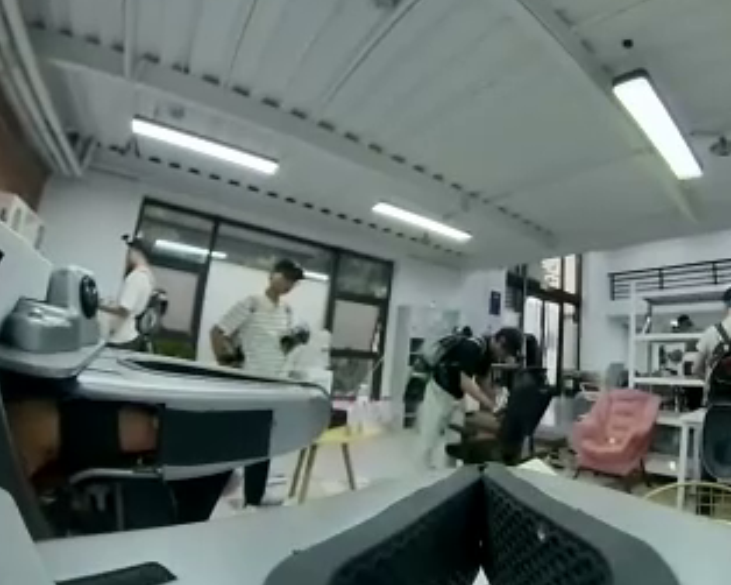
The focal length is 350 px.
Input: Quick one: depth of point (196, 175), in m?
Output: 4.165 m
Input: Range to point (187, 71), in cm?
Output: 236.6 cm
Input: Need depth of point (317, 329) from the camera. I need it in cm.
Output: 485.4 cm
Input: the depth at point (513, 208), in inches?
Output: 143.2 in
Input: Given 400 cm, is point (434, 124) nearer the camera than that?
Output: Yes
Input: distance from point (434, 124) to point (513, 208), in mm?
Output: 1633 mm
